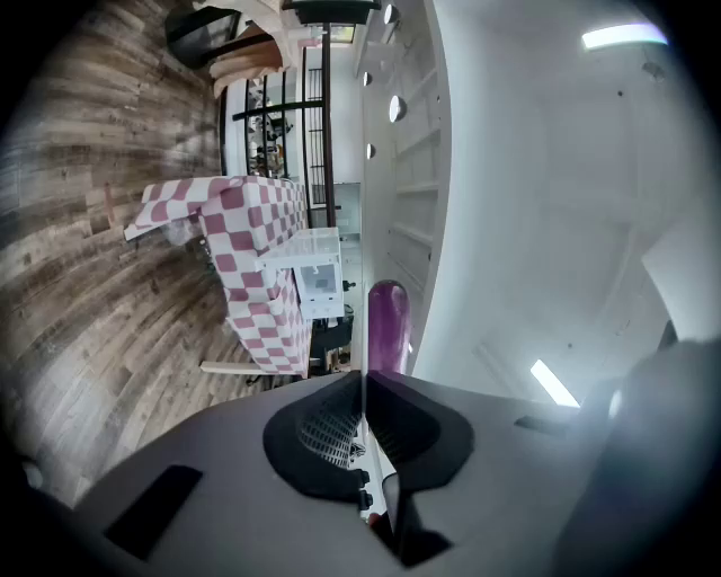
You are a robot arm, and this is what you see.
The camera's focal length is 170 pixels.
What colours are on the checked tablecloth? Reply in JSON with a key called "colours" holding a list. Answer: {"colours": ["pink", "white"]}
i need the depth for the eggplant located at column 388, row 328
Use inches. Just the number. Answer: 5.4
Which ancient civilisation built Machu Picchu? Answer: The Inca
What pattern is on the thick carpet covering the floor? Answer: The floor isn't carpeted; it has a wood-plank look.
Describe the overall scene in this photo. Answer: This is a wide fisheye view of an indoor room, turned on its side so the floor is on the left and the ceiling is on the right. A table with a patterned cloth stands in the middle with a pale box-like object on it. Part of a gripper fills the bottom of the view, with a smooth rounded object near its tips.
How far is the spot at column 388, row 353 away from the eggplant located at column 388, row 328 in inches? Just the number. Answer: 0.9
